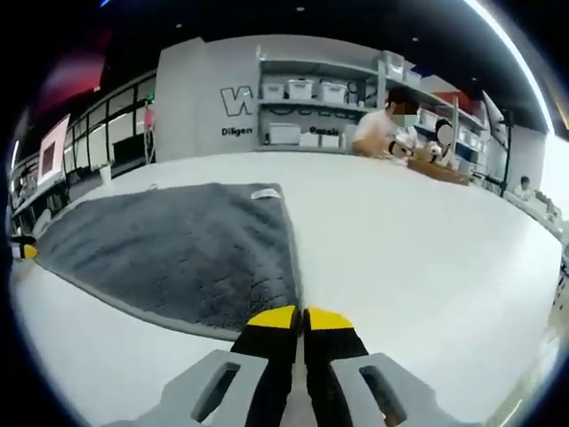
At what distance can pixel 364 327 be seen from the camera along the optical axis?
10.6 centimetres

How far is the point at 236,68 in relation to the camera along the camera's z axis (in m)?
2.001

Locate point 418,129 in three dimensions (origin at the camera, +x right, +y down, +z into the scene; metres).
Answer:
(2.015, -1.512, 2.350)

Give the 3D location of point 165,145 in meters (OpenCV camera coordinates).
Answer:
(-2.027, -1.184, 2.254)

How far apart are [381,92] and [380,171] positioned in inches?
77.15

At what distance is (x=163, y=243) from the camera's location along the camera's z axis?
165 mm

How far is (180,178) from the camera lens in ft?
1.615

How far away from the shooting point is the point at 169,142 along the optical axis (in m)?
2.260

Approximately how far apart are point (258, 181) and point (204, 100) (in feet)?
8.948

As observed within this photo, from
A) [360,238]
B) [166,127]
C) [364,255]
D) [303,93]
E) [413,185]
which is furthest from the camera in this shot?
[166,127]

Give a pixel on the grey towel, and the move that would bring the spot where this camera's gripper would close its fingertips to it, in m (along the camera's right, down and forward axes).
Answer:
(178, 253), offset (-0.124, -0.024, 0.026)

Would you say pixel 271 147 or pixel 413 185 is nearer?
pixel 413 185

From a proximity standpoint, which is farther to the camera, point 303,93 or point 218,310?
point 303,93

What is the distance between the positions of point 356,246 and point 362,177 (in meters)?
0.392

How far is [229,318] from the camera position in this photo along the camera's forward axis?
0.348 feet

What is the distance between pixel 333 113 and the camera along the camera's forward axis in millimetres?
2471

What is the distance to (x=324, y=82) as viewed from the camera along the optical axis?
2.214 metres

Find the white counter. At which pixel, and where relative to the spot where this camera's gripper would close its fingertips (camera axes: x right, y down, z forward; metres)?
(418, 240), offset (0.151, -0.030, 0.084)

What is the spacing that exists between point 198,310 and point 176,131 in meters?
3.108
